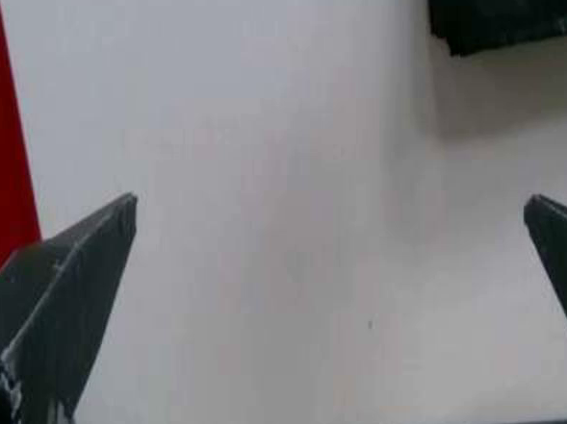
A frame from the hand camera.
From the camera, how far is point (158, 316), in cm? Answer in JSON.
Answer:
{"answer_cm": 55.8}
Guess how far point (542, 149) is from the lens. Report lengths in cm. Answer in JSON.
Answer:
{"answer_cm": 49.3}
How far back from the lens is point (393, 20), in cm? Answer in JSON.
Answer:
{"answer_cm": 46.5}
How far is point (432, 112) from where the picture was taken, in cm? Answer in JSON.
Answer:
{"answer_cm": 48.6}
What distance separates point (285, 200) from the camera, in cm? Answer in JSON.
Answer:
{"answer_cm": 51.5}
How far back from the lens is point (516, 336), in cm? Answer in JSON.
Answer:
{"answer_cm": 54.6}
